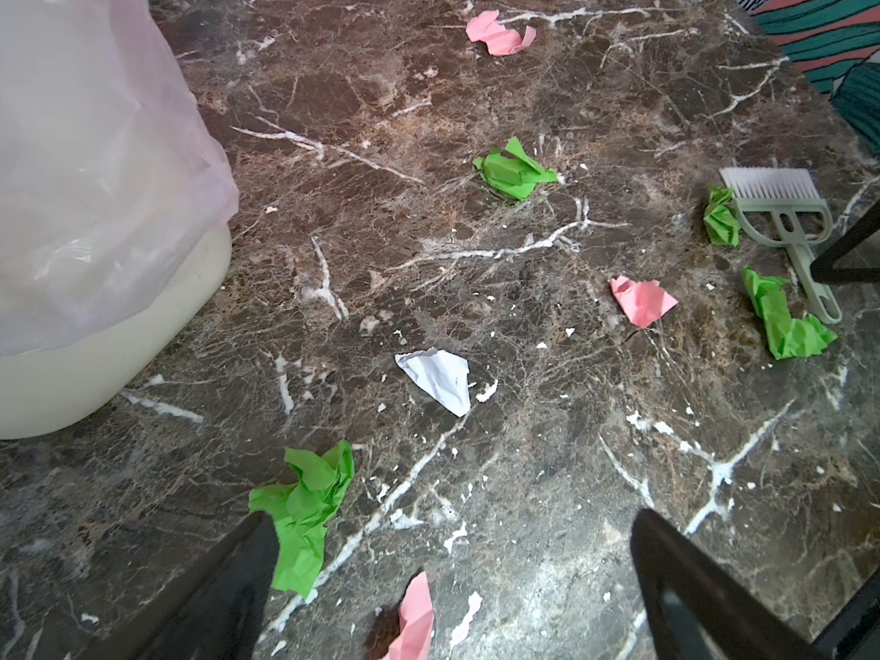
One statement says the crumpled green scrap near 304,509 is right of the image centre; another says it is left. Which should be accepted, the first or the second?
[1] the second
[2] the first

1

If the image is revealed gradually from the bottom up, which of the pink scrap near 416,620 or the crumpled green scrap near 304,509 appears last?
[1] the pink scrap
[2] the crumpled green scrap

2

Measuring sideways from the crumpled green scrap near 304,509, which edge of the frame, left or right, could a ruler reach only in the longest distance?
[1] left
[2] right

2

